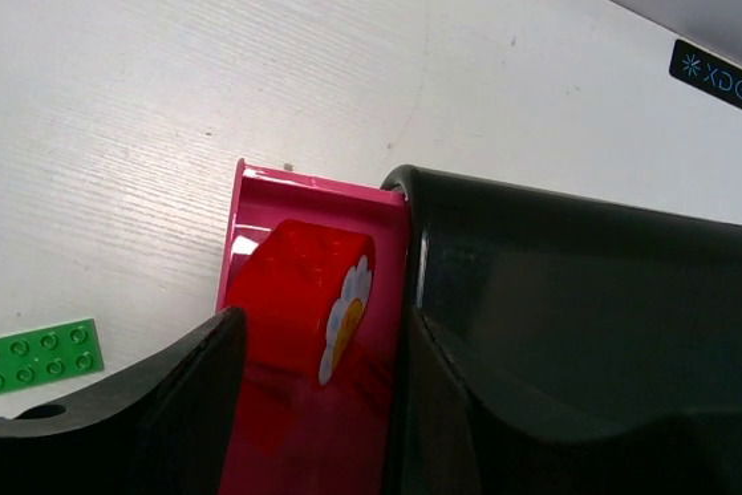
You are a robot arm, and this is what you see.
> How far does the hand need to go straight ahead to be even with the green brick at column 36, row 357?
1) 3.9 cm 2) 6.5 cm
2
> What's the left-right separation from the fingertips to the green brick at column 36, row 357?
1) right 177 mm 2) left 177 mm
2
